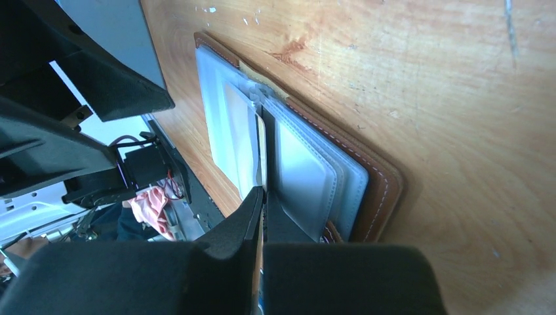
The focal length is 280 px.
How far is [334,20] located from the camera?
89 millimetres

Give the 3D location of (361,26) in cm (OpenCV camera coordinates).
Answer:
(2.5, -3.7, 8.1)

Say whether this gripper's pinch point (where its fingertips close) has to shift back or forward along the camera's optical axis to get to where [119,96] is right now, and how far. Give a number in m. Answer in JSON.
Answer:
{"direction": "forward", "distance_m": 0.046}

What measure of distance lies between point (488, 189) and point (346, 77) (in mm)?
51

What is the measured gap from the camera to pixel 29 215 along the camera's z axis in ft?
1.24

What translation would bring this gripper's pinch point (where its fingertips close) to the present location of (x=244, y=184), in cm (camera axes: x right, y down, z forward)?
(-1.4, -0.1, 3.2)

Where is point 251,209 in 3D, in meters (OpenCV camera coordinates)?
(-0.009, 0.020, 0.106)

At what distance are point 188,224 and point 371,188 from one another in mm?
590

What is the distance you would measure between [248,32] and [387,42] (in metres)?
0.08

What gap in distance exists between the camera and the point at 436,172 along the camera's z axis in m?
0.08

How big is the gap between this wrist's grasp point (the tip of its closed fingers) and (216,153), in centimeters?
8.3

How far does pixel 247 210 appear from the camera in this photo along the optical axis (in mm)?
106

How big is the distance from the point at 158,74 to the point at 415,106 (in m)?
0.32

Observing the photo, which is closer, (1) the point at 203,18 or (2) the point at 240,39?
(2) the point at 240,39

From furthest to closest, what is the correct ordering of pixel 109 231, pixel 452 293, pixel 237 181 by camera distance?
pixel 109 231 → pixel 237 181 → pixel 452 293

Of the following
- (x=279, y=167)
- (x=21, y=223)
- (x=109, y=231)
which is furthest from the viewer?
(x=109, y=231)

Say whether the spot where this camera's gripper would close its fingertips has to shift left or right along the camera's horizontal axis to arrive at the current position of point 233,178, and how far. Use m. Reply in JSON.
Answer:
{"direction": "left", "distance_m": 0.024}

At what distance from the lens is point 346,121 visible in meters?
0.10

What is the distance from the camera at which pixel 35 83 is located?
187 mm

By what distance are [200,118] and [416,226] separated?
0.21m

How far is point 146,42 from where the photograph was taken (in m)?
0.31

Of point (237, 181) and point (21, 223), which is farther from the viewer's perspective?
point (21, 223)

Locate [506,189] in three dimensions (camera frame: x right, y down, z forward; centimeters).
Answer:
(5.3, 0.8, 6.4)

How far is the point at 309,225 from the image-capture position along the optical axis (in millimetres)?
121

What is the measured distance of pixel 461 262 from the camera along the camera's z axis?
0.262ft

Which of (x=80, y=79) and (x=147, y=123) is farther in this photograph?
(x=147, y=123)

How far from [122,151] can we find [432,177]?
0.49m
